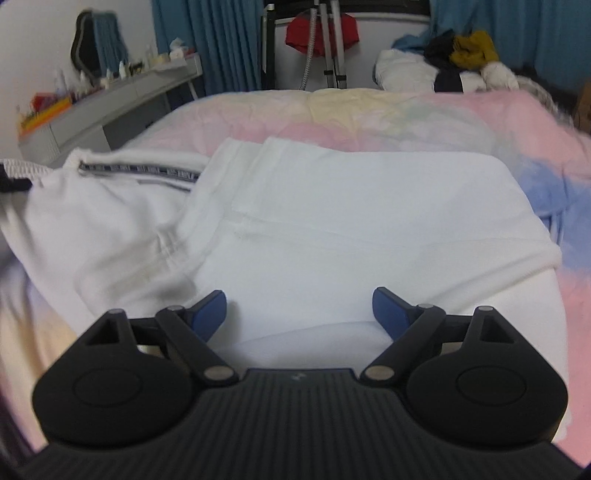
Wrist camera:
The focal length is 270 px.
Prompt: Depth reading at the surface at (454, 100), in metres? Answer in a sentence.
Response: The z-distance from the camera to the surface at (454, 100) is 0.45 m.

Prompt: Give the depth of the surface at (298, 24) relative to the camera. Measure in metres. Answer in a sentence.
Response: Along the camera's viewing axis, the surface at (298, 24) is 1.17 m out.

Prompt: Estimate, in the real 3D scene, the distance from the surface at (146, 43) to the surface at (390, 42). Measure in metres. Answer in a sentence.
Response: Going straight from the surface at (146, 43) to the surface at (390, 42) covers 1.71 m.

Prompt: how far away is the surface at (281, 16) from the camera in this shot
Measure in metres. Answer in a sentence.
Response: The depth at the surface at (281, 16) is 1.34 m.

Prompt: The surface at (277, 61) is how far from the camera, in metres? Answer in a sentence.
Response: Relative to the camera, the surface at (277, 61) sits at a depth of 1.50 m.

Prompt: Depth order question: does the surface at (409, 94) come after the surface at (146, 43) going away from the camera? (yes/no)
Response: no

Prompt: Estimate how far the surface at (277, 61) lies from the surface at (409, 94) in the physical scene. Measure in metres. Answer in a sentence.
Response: Measured point to point, the surface at (409, 94) and the surface at (277, 61) are 1.33 m apart.

